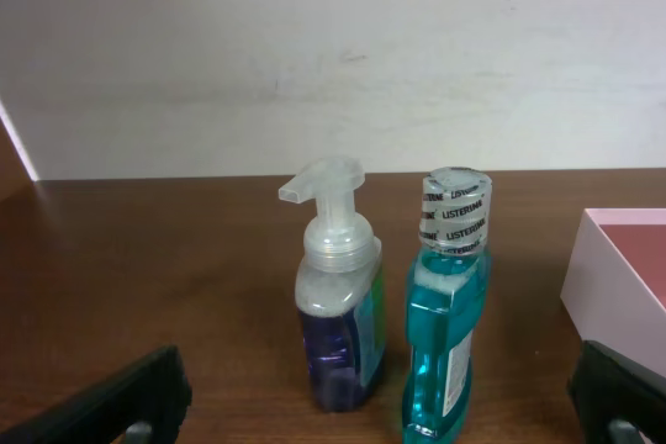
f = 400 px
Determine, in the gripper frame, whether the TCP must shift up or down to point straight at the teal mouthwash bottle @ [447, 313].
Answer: down
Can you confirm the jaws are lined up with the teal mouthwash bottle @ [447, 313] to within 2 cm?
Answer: no
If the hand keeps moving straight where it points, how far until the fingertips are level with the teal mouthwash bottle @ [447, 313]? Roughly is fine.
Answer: about 7 cm
